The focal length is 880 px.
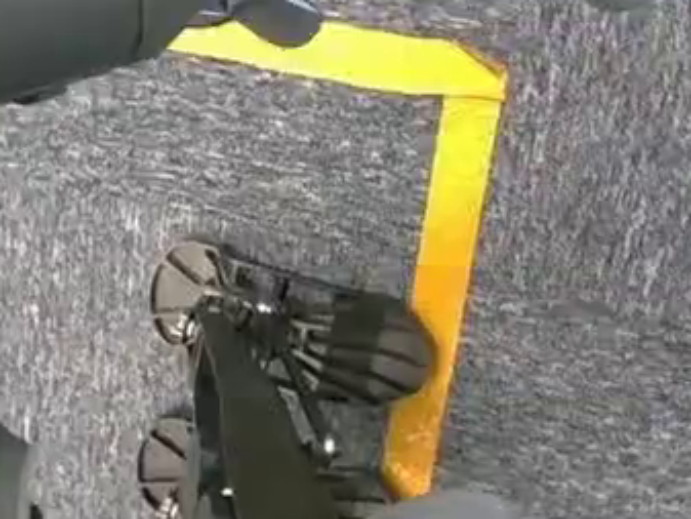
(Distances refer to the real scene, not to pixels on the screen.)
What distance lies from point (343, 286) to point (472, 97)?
0.545 ft

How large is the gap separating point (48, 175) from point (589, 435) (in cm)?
43.8

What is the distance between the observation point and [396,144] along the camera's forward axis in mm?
598

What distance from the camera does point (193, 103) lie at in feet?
2.026

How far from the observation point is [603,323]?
0.611m

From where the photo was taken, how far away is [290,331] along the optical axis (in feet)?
2.048

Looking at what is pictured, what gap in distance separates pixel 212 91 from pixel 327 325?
180 millimetres

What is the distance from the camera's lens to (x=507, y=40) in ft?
1.830

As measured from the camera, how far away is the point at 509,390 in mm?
645

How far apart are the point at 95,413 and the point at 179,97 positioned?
0.267m

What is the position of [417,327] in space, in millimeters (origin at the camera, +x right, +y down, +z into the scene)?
(53, 47, 628)

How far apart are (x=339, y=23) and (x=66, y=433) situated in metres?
0.397

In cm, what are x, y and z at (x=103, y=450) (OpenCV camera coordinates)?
(-18.9, 15.0, 73.5)

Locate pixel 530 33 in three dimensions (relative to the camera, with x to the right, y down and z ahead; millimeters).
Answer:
(120, -147, 553)

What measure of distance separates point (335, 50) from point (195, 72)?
9.9 cm

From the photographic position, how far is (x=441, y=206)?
23.84 inches

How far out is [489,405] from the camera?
0.652 metres

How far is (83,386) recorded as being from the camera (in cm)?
71.7
